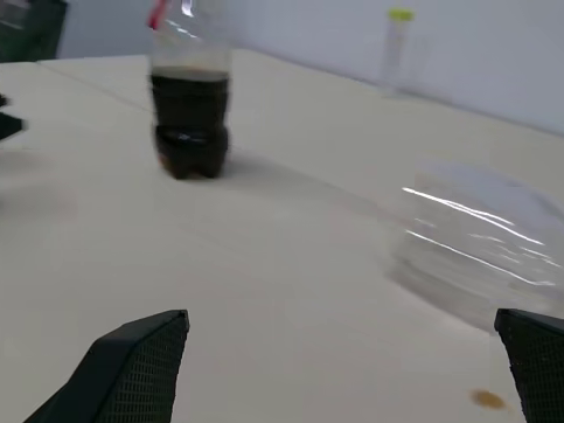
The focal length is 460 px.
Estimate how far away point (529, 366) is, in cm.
9.0
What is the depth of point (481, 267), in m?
0.25
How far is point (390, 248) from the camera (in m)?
0.32
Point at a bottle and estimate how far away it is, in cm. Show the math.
Location: (189, 63)
Opposite edges: (152, 89), (229, 88)
Span in the image = sqrt((229 - 152)**2 + (89 - 88)**2) = 77 px
Physical span ~ 5.6 cm
Depth = focal length * physical span / span in the image = 460 * 5.6 / 77 = 33.5 cm
